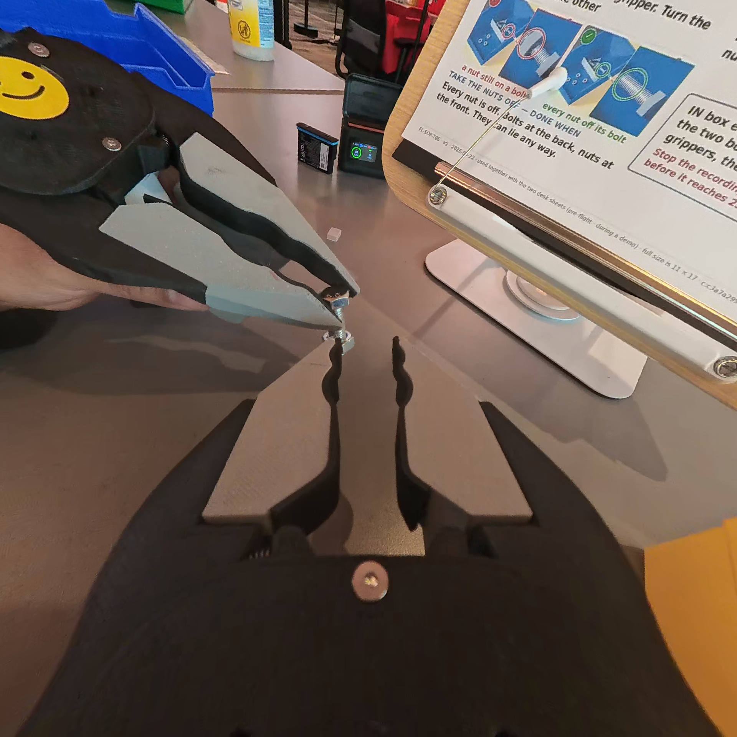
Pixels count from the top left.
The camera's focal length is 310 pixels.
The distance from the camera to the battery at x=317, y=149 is 38.9 centimetres.
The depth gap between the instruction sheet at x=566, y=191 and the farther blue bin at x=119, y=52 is 14.1 centimetres.
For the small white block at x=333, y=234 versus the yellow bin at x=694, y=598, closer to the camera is the yellow bin.
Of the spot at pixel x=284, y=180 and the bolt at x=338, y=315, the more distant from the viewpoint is the spot at pixel x=284, y=180.
